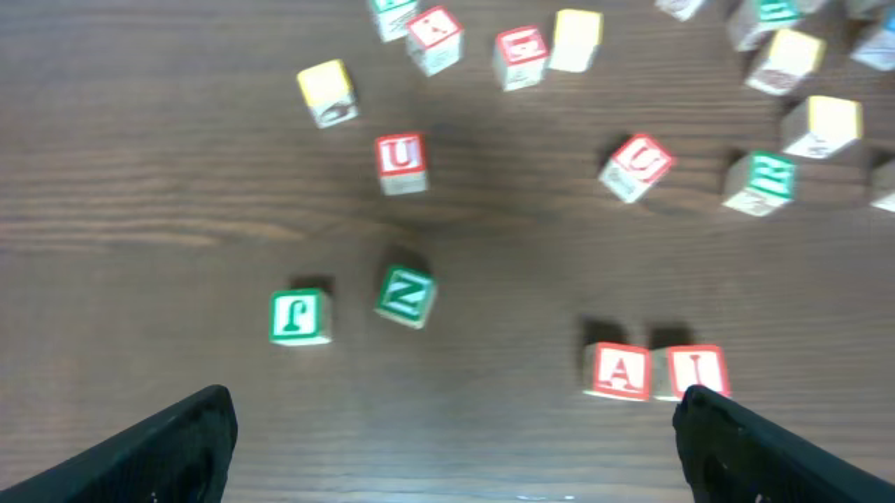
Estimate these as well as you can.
### Between the green cube at (406,301) and the plain-sided cube at (821,126), which one is actually smaller?
the green cube

### With respect to the image's vertical axis, is the plain-sided cube at (821,126) displaced down or up from the green cube at (406,301)?
up

### Would a person carrying the plain-sided cube at (821,126) over to the green cube at (406,301) have to move it toward the right or the left side of the photo?
left

